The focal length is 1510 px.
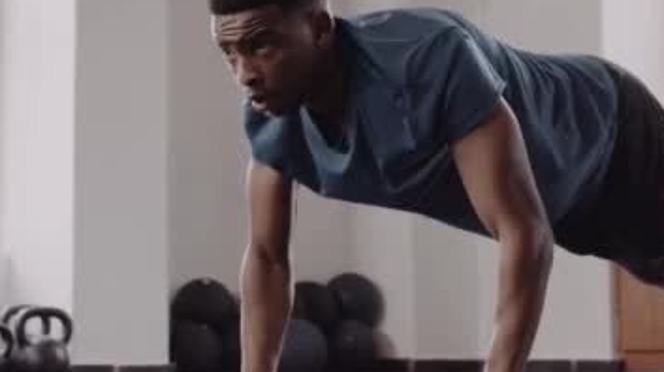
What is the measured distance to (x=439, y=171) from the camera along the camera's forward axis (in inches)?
91.0

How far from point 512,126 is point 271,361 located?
2.06 ft

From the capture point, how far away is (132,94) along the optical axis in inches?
232

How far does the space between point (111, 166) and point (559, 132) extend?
11.7 ft

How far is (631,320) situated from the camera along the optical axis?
5.85 meters

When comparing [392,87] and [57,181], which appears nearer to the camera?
[392,87]

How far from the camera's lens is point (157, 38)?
234 inches

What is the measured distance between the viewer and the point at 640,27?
6.04m

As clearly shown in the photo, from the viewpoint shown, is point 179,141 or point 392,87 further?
point 179,141

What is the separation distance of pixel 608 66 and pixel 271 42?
2.74 feet

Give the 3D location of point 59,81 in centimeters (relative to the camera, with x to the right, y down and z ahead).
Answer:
(-105, -40, 582)

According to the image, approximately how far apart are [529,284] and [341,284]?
15.0 ft

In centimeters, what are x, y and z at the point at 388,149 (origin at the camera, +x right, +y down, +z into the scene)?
(8, -6, 227)

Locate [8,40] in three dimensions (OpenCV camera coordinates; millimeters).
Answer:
(-1305, -588, 6106)

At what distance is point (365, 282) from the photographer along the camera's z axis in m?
6.80

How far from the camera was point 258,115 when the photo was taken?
2458 mm

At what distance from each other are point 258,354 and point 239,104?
431 centimetres

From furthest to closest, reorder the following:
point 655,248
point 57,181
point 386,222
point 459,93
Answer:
point 386,222, point 57,181, point 655,248, point 459,93

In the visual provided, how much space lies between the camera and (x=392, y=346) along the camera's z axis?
6778 mm

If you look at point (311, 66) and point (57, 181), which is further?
point (57, 181)

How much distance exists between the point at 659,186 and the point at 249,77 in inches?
35.3

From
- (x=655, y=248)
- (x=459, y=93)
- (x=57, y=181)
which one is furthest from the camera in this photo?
(x=57, y=181)

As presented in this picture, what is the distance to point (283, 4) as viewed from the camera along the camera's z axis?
218 centimetres
